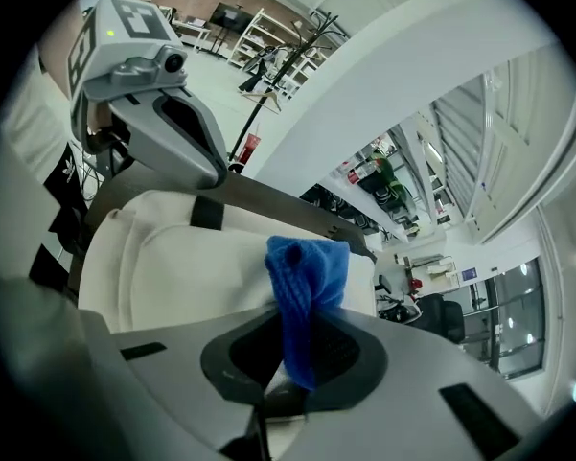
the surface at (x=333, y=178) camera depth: 674 mm.
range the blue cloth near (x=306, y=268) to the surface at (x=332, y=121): 397 mm.
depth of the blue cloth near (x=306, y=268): 90 mm.
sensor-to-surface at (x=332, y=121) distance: 315 mm.
